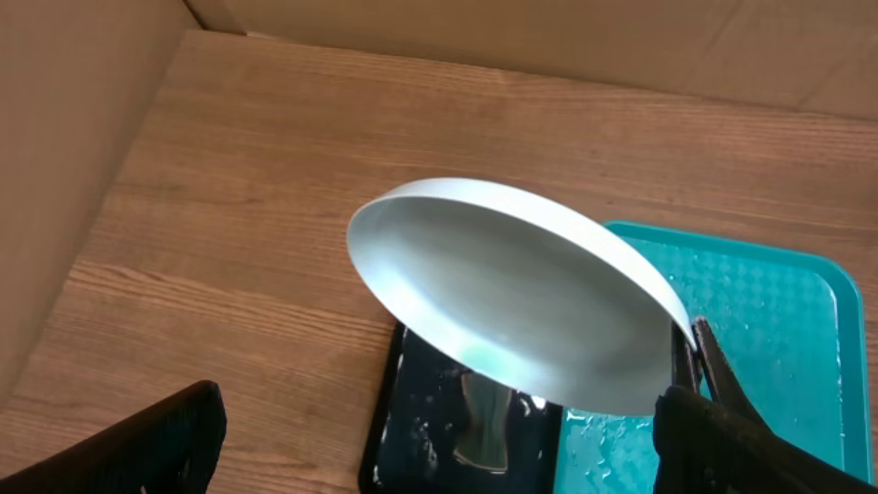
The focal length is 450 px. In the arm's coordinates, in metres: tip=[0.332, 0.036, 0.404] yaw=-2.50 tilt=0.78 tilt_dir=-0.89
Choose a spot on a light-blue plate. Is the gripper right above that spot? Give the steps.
Light-blue plate: pixel (515, 302)
Going straight down, the gripper lands at: (453, 400)
Error right in the picture ≈ 0.038 m
Error up in the picture ≈ 0.055 m
Picture right, in the arm's axes = (cos(yaw), sin(yaw)) = (cos(-2.50), sin(-2.50)) = (-0.801, -0.598)
Picture up, in the arm's axes = (-sin(yaw), cos(yaw)) = (0.598, -0.801)
Move = error right · picture right + error up · picture up = 0.038 · (-0.801, -0.598) + 0.055 · (0.598, -0.801) = (0.002, -0.067) m
Goal = tip + move = (0.332, 0.036) + (0.002, -0.067) = (0.334, -0.031) m
Distance to move = √(0.002² + (-0.067)²) = 0.067 m
Lined up (within 0.02 m)? 0.067 ≥ 0.02, so no
